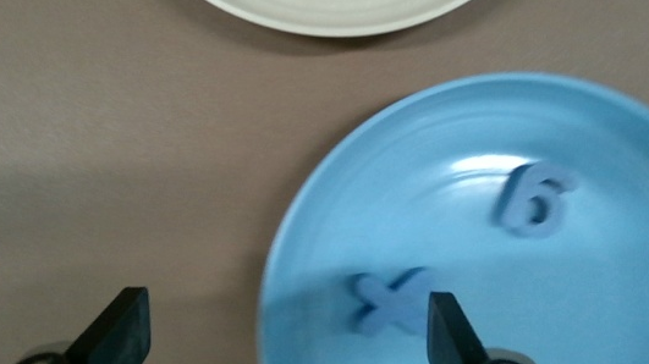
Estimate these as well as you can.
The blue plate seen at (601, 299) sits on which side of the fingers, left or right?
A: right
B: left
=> A
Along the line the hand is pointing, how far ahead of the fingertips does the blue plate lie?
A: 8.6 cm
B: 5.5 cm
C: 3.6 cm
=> C
